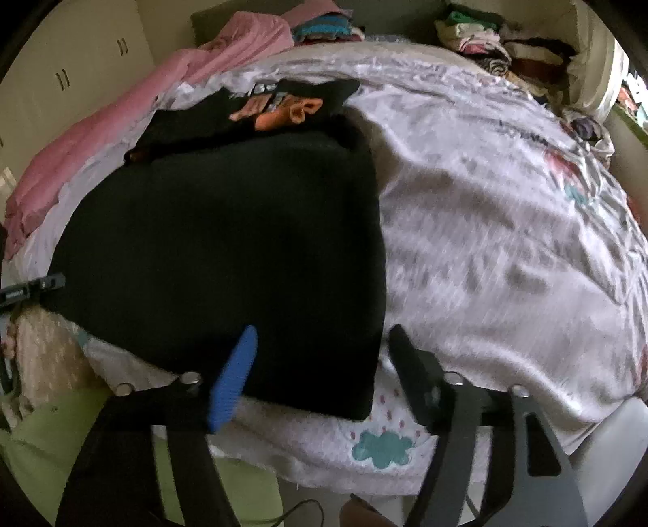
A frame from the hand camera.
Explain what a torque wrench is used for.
A torque wrench is used to tighten a bolt or nut to a specific torque.

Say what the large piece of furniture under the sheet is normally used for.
Sleeping or resting

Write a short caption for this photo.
Gripper facing clothing on a bed

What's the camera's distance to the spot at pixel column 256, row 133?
The camera is 24.3 centimetres from the spot at pixel column 256, row 133.

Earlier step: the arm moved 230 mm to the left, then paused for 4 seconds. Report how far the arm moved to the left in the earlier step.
The arm moved 230 mm to the left.

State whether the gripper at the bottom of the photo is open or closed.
Open

